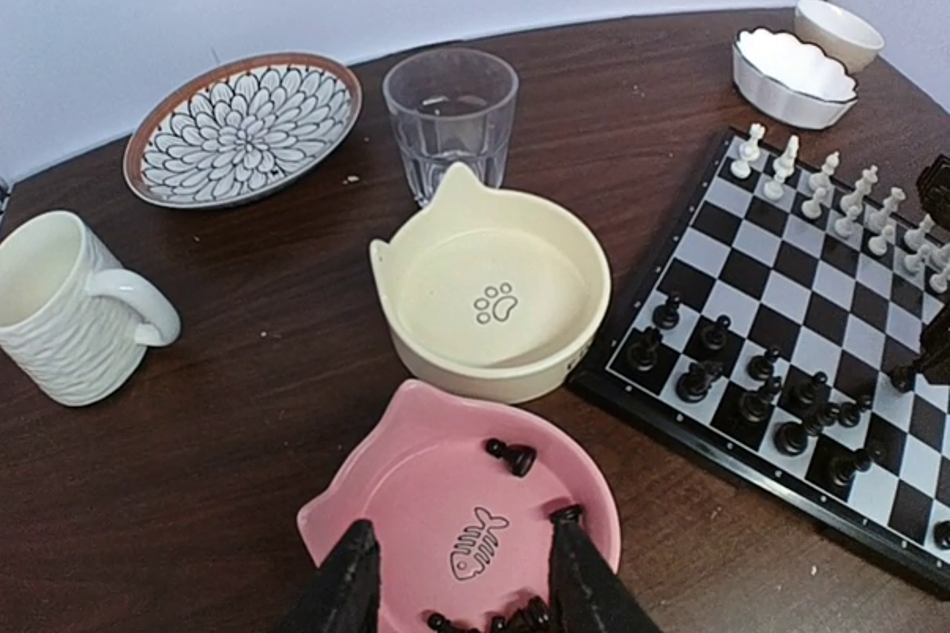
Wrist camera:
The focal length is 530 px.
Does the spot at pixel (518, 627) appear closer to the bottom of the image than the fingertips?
Yes.
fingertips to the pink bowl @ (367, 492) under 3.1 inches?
No.
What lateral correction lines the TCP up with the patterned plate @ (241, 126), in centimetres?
Around 19.9 centimetres left.
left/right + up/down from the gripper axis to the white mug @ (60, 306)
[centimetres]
In the gripper's own frame, pointing the fingers straight at the white mug @ (60, 306) calls for a shift of 21.9 centimetres left and 2.6 centimetres down.
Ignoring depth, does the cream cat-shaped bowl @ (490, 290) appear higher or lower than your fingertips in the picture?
In the picture, the cream cat-shaped bowl @ (490, 290) appears higher than the fingertips.
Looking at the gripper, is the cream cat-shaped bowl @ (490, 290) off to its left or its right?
Hmm, right.
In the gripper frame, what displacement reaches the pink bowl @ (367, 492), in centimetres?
The fingertips will meet the pink bowl @ (367, 492) after a gripper-frame move of 4.7 centimetres left, 10.7 centimetres down and 10.8 centimetres forward.
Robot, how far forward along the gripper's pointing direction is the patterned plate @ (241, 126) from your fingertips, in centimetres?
Something like 38.0 centimetres.
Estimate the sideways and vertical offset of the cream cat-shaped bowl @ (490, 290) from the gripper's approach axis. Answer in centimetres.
The gripper should go 1.4 centimetres right and 5.4 centimetres down.
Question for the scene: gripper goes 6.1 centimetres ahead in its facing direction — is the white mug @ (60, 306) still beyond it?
Yes.
